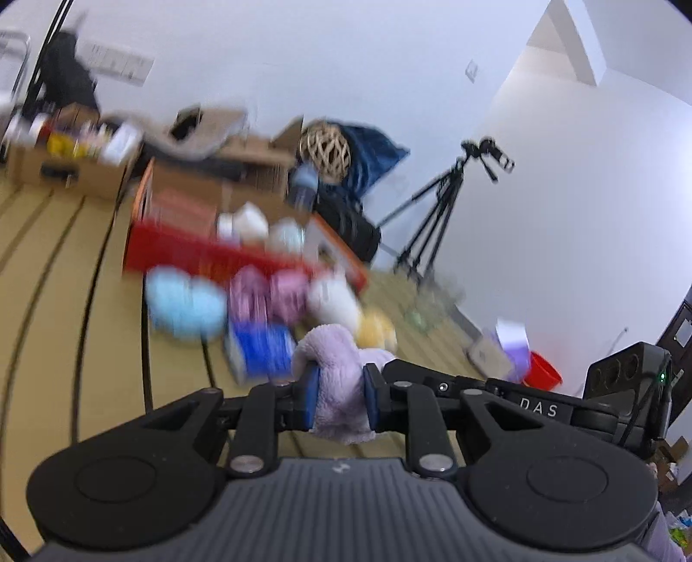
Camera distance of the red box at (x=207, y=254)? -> It's 32.6 cm away.
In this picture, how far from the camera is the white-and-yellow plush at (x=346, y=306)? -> 36.6 cm.
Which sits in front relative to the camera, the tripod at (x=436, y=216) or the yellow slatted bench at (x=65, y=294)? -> The closer one is the yellow slatted bench.
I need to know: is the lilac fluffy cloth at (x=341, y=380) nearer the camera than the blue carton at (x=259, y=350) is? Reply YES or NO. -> YES
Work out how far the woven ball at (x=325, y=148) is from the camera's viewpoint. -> About 96.8 cm from the camera.
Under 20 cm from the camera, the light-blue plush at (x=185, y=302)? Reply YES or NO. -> NO
